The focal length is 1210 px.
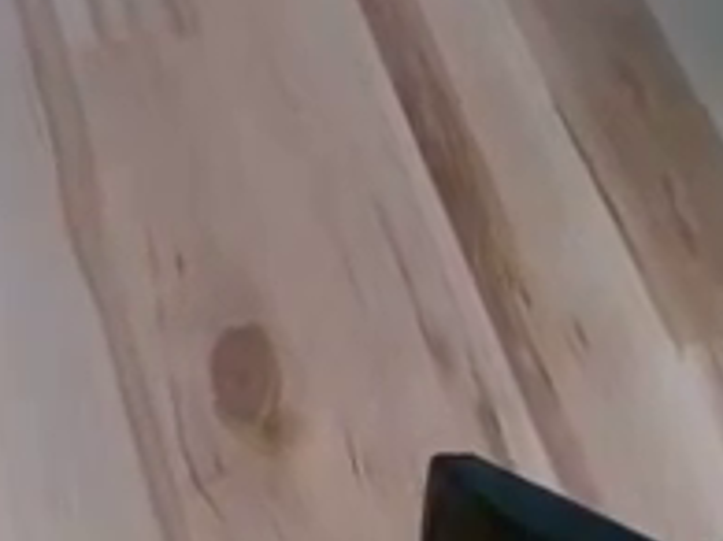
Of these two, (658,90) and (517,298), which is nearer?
(517,298)

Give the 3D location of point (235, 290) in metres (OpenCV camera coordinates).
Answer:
(-0.032, 0.005, 0.299)

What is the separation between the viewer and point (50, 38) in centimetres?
32.5

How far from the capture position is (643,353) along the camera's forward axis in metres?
0.321

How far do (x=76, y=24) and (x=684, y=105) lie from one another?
173mm

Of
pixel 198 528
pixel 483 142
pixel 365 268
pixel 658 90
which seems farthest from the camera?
pixel 658 90

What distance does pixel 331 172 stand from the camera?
0.326 m

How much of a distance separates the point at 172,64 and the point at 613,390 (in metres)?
0.142

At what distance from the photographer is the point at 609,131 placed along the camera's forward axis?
0.358 meters

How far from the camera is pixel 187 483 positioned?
269 millimetres

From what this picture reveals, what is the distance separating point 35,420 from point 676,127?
0.201m

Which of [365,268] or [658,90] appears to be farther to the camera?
[658,90]

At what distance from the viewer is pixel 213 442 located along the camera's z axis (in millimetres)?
276

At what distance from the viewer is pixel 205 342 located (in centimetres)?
28.9

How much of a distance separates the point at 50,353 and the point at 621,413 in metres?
0.138

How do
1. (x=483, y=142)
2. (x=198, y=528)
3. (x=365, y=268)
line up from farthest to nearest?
(x=483, y=142) > (x=365, y=268) > (x=198, y=528)

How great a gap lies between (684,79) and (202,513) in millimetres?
199

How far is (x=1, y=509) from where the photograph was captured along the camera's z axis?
0.254m

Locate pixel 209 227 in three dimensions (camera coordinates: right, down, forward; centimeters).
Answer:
(-3.9, -1.1, 30.7)

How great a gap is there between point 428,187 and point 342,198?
0.024 meters

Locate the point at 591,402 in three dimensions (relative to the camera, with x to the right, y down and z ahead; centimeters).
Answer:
(5.3, 3.2, 31.0)

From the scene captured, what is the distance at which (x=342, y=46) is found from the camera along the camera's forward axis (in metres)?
0.350

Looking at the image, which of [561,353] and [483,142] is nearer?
[561,353]
